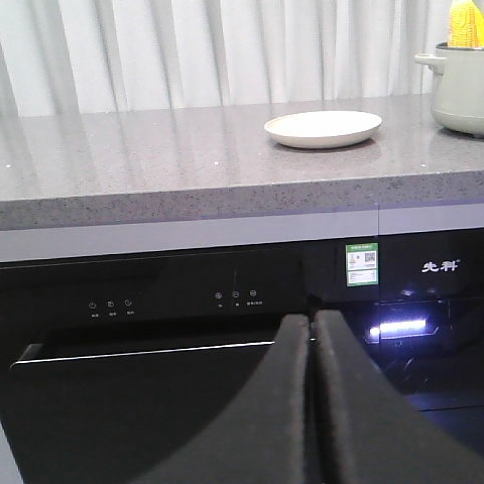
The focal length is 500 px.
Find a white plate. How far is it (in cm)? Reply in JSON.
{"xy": [314, 128], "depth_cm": 89.4}
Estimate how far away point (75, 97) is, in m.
1.24
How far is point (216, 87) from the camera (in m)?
1.22
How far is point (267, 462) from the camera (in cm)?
6.2
